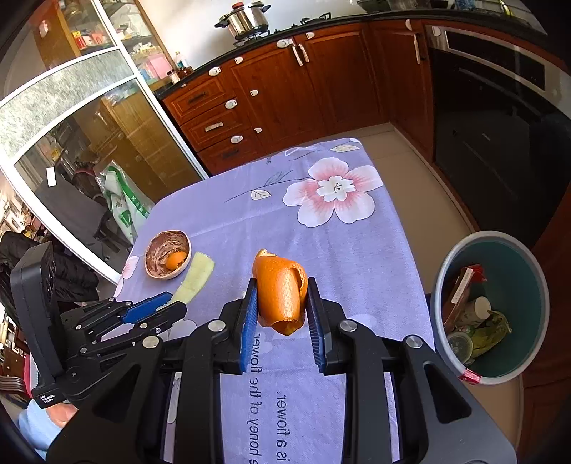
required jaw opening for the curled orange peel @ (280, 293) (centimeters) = 2.4
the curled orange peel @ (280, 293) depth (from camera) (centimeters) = 10.2
